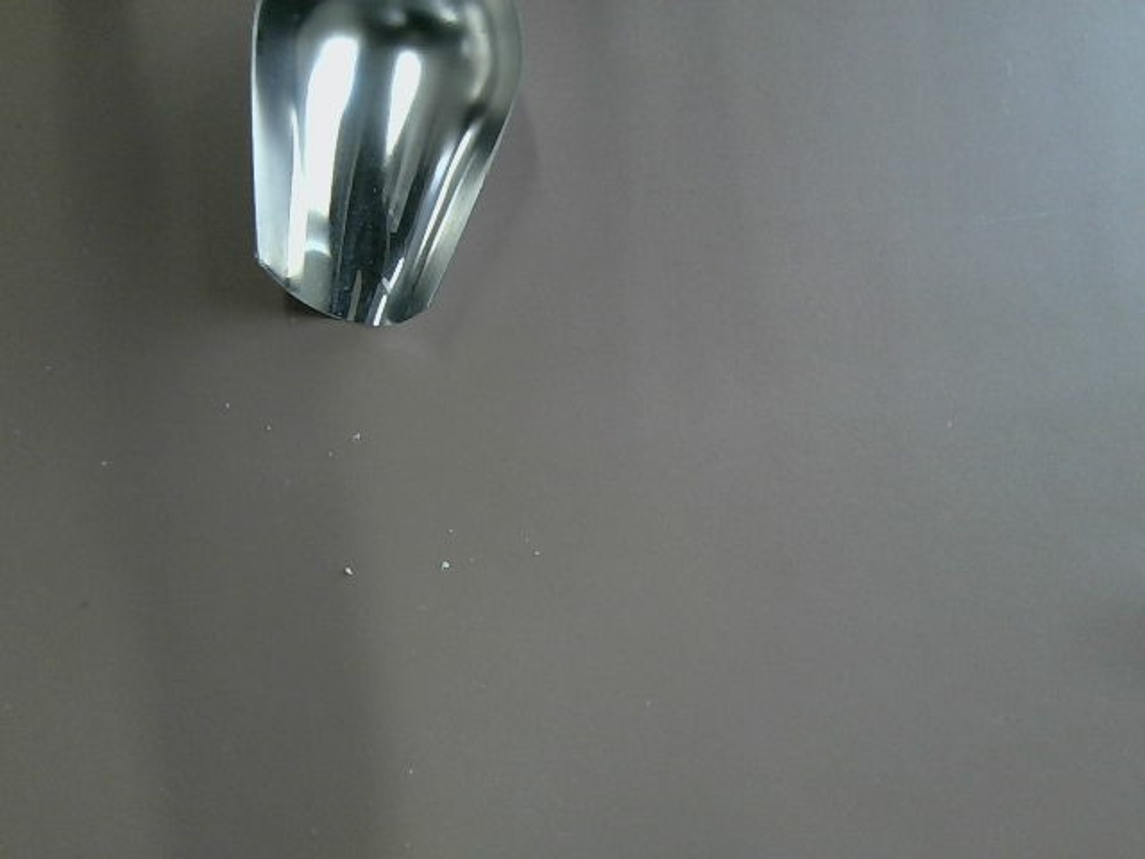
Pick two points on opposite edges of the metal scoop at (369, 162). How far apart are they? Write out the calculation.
Real size ≈ 8.7 cm
Edges: (254, 162), (491, 162)
Size in the image = 491 - 254 = 237 px
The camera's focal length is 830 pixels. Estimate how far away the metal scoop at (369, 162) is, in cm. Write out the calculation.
Distance from the camera = focal length × real size / size in the image = 830 × 8.7 / 237 = 30.5 cm
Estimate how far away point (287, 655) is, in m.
0.34
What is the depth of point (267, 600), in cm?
33.8
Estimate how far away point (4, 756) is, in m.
0.33
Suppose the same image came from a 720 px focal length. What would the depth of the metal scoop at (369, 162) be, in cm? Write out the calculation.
Distance from the camera = focal length × real size / size in the image = 720 × 8.7 / 237 = 26.4 cm
